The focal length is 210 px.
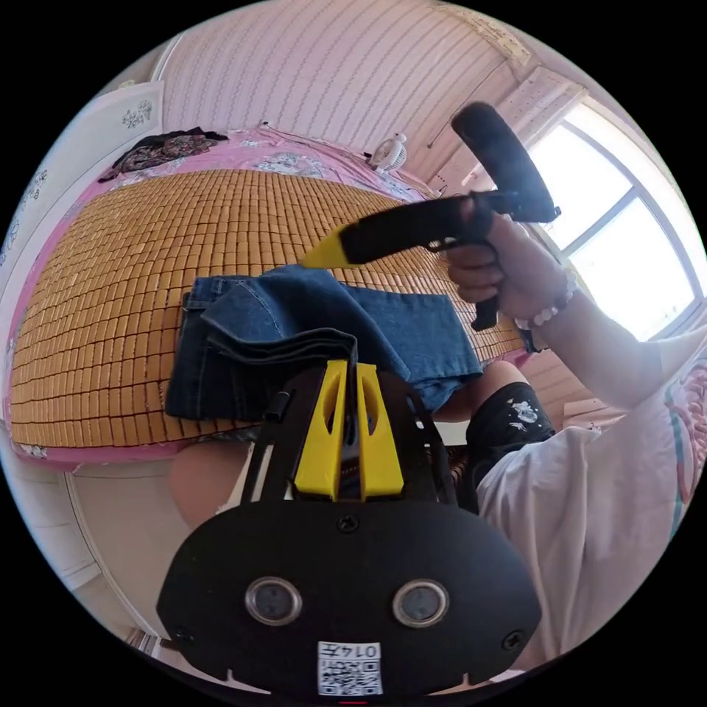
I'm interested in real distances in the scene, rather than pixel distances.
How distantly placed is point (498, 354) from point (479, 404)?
23.0 cm

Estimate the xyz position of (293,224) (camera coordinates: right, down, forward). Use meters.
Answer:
(-0.165, -0.352, 0.453)

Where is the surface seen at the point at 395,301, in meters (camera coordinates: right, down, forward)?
(0.082, -0.130, 0.438)

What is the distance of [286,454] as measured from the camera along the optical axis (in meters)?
0.07

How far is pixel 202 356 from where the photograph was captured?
220mm

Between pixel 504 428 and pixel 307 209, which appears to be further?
pixel 307 209

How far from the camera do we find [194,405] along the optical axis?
0.689ft

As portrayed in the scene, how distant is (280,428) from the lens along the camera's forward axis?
0.08 meters

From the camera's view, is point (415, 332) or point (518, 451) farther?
point (415, 332)

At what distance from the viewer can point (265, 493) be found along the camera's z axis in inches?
2.18

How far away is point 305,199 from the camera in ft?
1.74

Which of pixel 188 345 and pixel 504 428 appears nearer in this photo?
pixel 188 345

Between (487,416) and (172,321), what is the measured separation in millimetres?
657

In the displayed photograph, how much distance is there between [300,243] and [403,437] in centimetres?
49.0

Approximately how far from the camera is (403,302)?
0.45m

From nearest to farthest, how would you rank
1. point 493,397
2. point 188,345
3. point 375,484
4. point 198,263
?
1. point 375,484
2. point 188,345
3. point 198,263
4. point 493,397

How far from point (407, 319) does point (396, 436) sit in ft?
1.27

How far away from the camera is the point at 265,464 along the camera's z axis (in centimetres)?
6.4

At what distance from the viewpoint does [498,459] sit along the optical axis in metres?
0.27

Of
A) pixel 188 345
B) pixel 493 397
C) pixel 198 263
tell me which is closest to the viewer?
pixel 188 345

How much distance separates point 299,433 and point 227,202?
2.132ft

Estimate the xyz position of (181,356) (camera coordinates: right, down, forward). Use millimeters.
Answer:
(-232, -5, 215)

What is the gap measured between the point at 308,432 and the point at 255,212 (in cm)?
58.4
